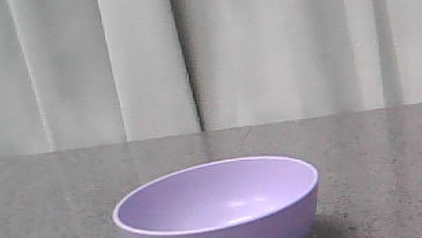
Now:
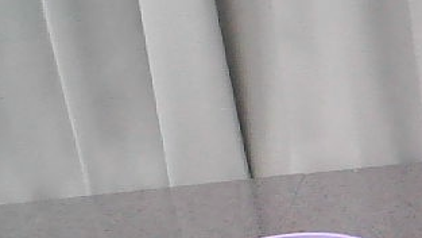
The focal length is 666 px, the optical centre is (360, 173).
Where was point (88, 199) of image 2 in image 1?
[52, 155]
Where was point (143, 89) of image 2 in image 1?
[99, 53]
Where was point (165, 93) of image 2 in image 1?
[119, 56]
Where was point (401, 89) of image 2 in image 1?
[335, 48]
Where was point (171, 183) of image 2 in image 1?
[129, 138]
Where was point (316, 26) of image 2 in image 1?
out of view
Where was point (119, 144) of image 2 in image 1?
[78, 103]
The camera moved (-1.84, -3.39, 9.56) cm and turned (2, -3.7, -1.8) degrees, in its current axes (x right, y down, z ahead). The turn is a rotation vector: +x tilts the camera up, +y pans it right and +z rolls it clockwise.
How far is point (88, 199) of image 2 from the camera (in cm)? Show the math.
In image 1: (52, 155)
Lens distortion: small
Without the rotation = (52, 155) rotated by (-2, 3.7, 1.8) degrees = (103, 170)
Disparity in y = 170 − 199 = -29 px
Pixels from centre = 170 − 173 = -3 px
Depth = (focal length × move down − pixels from centre × move ahead) / disparity = (666 × (-3.39) − (-3) × 9.56) / (-29) = (-2257.74 − (-28.68)) / (-29) = -2229.06 / (-29) = 76.9 cm
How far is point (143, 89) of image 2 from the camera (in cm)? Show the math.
In image 1: (99, 53)
Lens distortion: small
Without the rotation = (99, 53) rotated by (-2, 3.7, 1.8) degrees = (152, 72)
Disparity in y = 72 − 89 = -17 px
Pixels from centre = 72 − 173 = -101 px
Depth = (focal length × move down − pixels from centre × move ahead) / disparity = (666 × (-3.39) − (-101) × 9.56) / (-17) = (-2257.74 − (-965.56)) / (-17) = -1292.18 / (-17) = 76.0 cm
